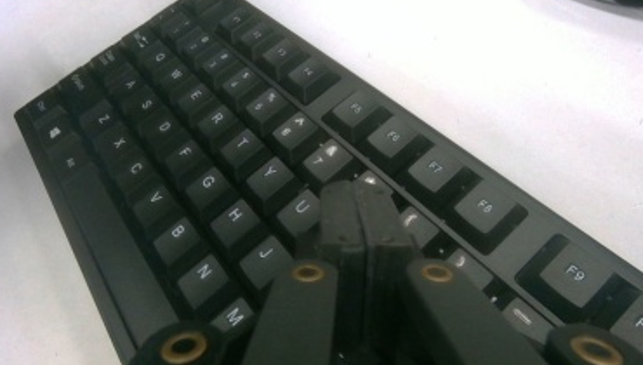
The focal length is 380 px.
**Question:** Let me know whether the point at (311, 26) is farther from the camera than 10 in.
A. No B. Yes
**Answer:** A

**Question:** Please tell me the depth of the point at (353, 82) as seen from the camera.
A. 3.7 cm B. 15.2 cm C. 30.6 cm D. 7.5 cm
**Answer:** B

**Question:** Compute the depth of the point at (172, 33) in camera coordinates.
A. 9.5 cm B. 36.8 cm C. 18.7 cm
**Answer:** C

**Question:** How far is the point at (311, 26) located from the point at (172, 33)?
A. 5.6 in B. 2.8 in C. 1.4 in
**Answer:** B

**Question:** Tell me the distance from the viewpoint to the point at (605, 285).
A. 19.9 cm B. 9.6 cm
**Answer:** B

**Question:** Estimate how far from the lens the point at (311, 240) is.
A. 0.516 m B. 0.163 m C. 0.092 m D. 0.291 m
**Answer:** C

